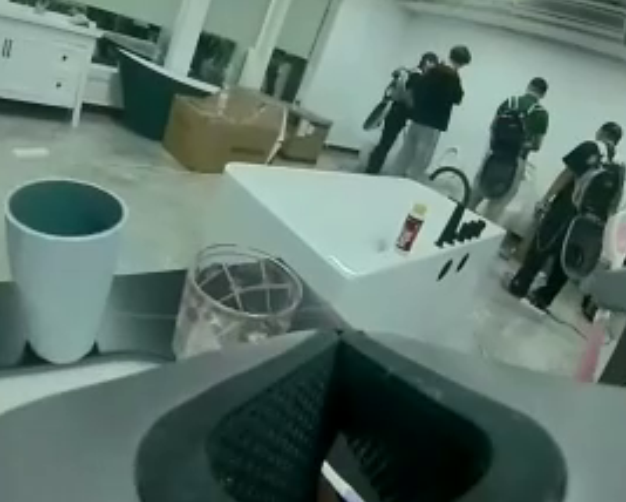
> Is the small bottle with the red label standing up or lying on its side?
Standing upright
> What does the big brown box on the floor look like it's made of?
It looks like it's made of cardboard.
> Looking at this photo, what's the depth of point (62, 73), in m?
2.10 m.
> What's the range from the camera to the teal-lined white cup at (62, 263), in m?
0.19 m.
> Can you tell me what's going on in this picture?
A tilted view of a bright room shows cups in the foreground, a white basin-like tub with a black faucet behind them, cardboard boxes, and several people with gear on their backs standing near the far wall.
